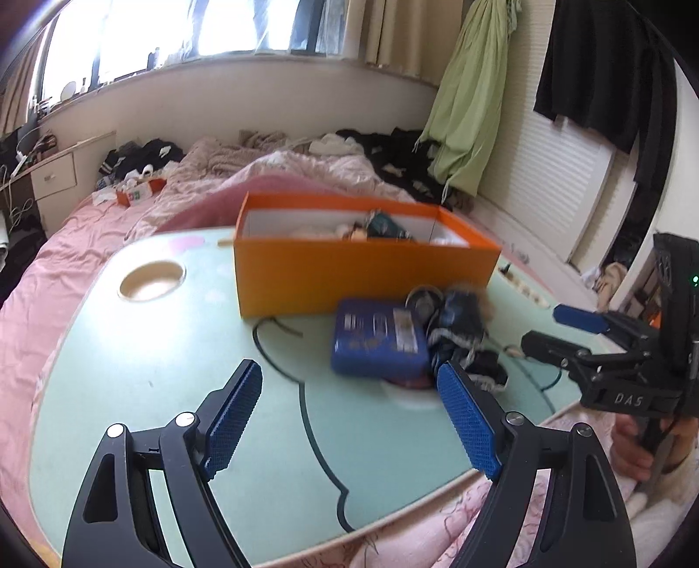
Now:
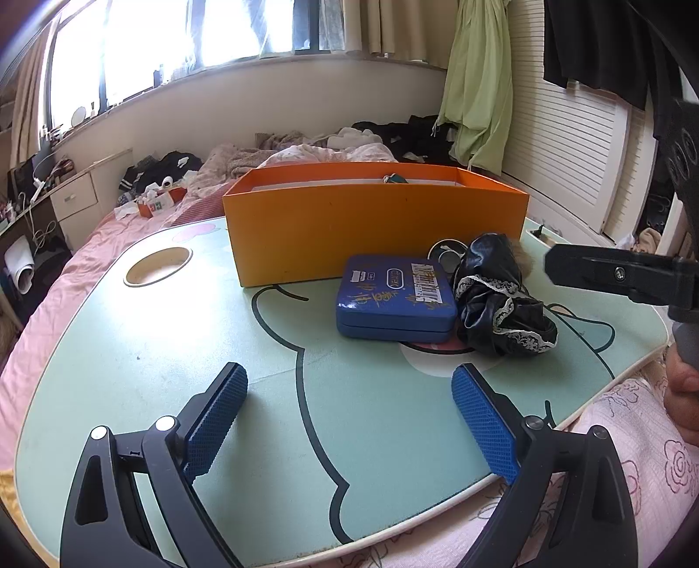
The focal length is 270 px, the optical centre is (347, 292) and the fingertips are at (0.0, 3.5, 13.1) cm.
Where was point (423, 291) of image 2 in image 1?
[403, 341]
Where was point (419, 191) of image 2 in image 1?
[405, 248]
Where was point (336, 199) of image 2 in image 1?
[335, 252]
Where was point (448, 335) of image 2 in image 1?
[420, 374]
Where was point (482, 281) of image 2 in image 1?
[451, 337]
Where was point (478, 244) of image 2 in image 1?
[451, 302]
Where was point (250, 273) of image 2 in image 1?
[250, 306]
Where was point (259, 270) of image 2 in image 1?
[259, 304]
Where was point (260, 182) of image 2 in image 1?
[255, 206]
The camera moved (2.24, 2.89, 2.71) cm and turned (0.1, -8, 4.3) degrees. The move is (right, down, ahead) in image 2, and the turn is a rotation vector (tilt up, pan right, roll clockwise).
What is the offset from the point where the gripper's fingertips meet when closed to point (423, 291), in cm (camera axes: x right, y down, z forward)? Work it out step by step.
Match in image 1: (403, 341)
Lens distortion: small
With the camera's turn undone = (403, 341) rotated by (-0.1, 8, -4.3) degrees = (448, 338)
Disparity in y = 338 − 291 = 47 px
Pixels from centre = 338 − 292 = 46 px
Depth = (focal length × move down − pixels from centre × move ahead) ÷ disparity = (270 × 2.89 − 46 × 2.71) ÷ 47 = (780.3 − 124.66) ÷ 47 = 655.64 ÷ 47 = 13.9 cm
Right of the camera = (x − centre x) × depth ÷ focal length = (423 − 347) × 13.9 ÷ 270 = 3.9 cm
Down from the camera = (y − centre y) × depth ÷ focal length = (291 − 292) × 13.9 ÷ 270 = -0.1 cm
Offset = (right, down, depth) − fingertips = (3.9, -0.1, 13.9) − (0.0, 3.5, 13.1) = (3.9, -3.6, 0.8) cm
If I closed now, would that point be between the fingertips? no
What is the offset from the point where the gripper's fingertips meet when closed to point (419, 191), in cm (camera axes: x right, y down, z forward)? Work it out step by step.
Match in image 1: (405, 248)
Lens distortion: too large to triangulate
Depth by eye ≈ 16.4 cm
Right of the camera ≈ 4.7 cm
Down from the camera ≈ -6.7 cm
Offset = (right, down, depth) − fingertips = (4.7, -6.7, 16.4) − (0.0, 3.5, 13.1) = (4.7, -10.2, 3.3) cm
If I closed now, would that point be between the fingertips? no
